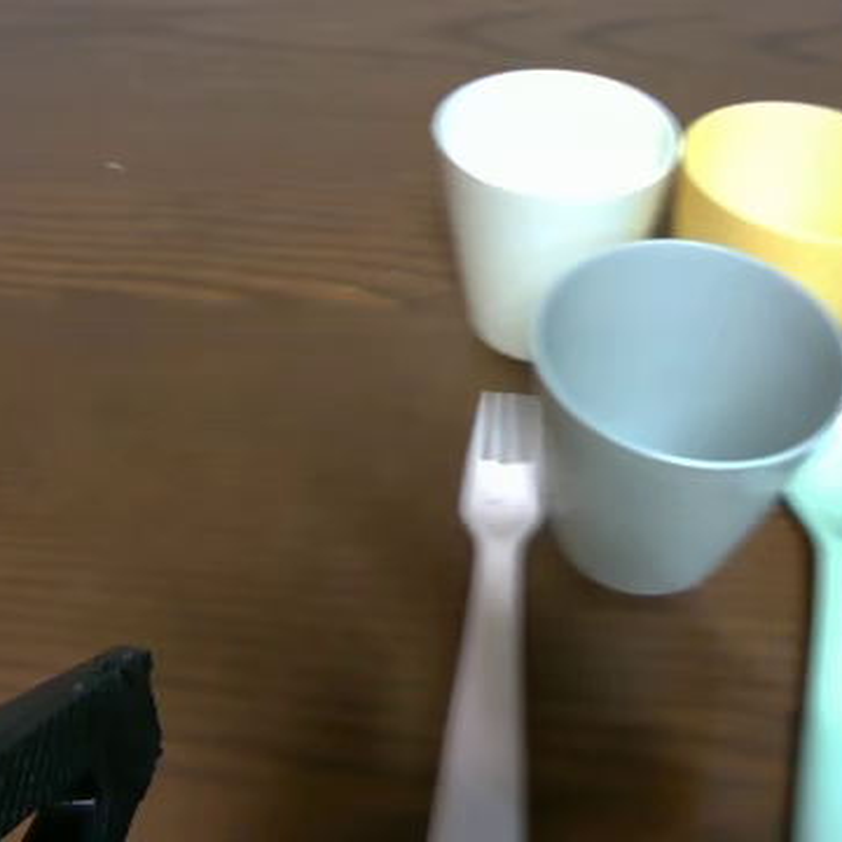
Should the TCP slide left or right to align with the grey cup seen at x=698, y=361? Right, judging by the image.
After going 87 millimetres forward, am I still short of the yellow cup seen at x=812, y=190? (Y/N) Y
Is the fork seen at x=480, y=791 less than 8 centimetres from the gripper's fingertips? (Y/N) N
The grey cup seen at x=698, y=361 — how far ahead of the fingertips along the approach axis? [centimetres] Close to 14 centimetres.
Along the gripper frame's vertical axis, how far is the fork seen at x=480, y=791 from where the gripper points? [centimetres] Move the gripper 10 centimetres down.
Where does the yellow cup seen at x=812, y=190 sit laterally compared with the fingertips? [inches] It's 4 inches to the right.
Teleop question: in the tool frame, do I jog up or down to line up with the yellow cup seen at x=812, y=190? Go up.
